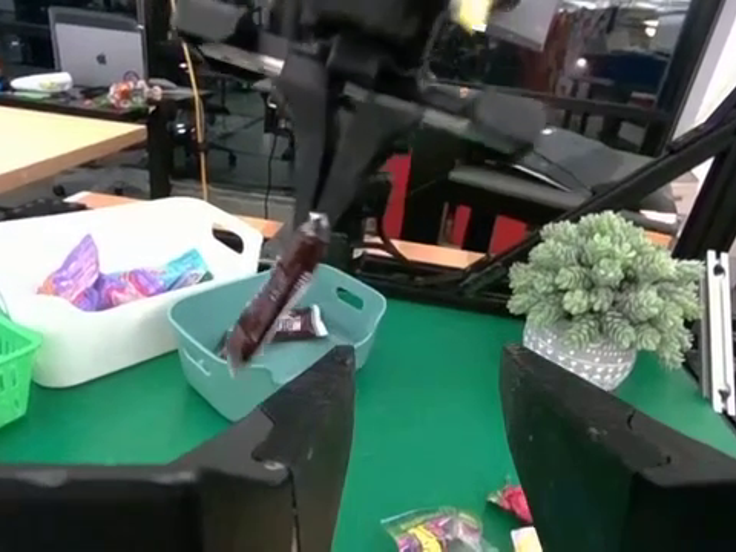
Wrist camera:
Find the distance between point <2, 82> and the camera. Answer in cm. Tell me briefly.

Close to 170 centimetres.

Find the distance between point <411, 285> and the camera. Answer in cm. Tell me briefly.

Close to 53 centimetres.

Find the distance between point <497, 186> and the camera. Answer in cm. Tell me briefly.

Close to 80 centimetres.

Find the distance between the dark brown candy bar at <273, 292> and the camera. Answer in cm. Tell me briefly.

Close to 23 centimetres.

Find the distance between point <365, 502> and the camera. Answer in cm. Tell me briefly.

Close to 30 centimetres.

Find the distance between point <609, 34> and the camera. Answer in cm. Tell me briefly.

Close to 319 centimetres.

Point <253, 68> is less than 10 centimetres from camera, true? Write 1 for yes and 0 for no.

0

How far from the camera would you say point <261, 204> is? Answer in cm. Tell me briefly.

About 293 centimetres from the camera.

